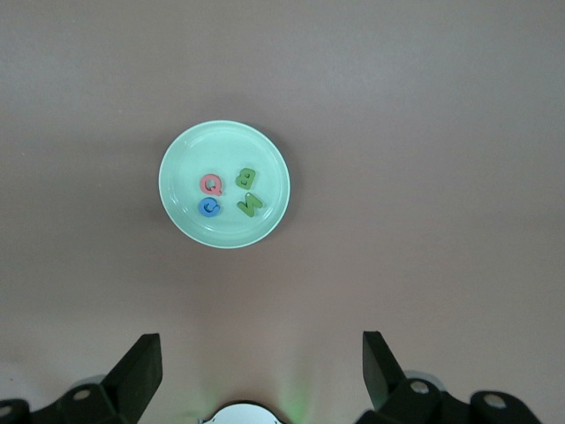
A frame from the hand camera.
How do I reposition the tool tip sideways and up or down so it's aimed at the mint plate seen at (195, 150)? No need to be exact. The offset is 122mm to the left and 113mm up.
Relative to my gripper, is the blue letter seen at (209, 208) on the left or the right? That's left.
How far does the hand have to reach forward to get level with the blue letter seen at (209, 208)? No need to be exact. Something like 386mm.
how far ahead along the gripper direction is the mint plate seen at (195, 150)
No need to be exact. 375mm.
